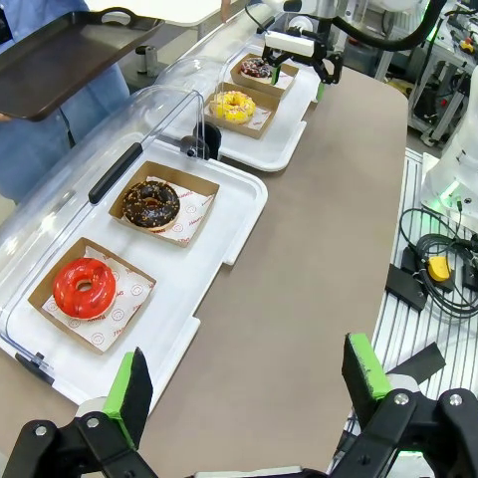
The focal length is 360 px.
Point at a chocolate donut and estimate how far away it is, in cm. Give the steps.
Position in the image: (150, 203)
Endpoints: (123, 205), (179, 205)
Span in the image = 179 − 123 = 56 px
Physical span ≈ 9.0 cm
Distance = focal length × physical span / span in the image = 360 × 9.0 / 56 = 57.9 cm
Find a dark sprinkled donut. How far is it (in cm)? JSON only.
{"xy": [248, 69], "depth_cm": 80.1}
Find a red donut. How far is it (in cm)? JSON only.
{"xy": [85, 288], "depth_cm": 49.1}
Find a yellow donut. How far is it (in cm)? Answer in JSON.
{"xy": [235, 107], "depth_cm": 72.0}
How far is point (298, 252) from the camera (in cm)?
57.9
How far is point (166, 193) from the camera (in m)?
0.58
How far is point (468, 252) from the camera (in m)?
0.76
